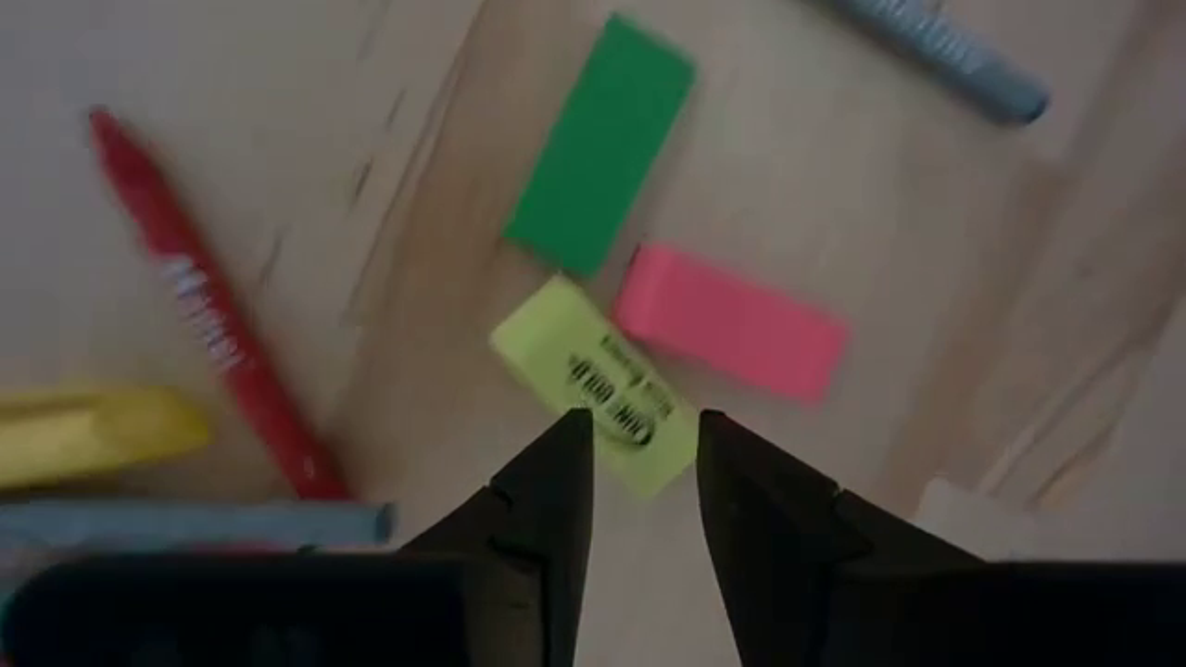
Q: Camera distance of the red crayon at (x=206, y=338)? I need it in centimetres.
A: From where the picture was taken, the red crayon at (x=206, y=338) is about 11.1 cm away.
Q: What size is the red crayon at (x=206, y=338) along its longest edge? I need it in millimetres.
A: The maximum extent of the red crayon at (x=206, y=338) is roughly 80 mm.
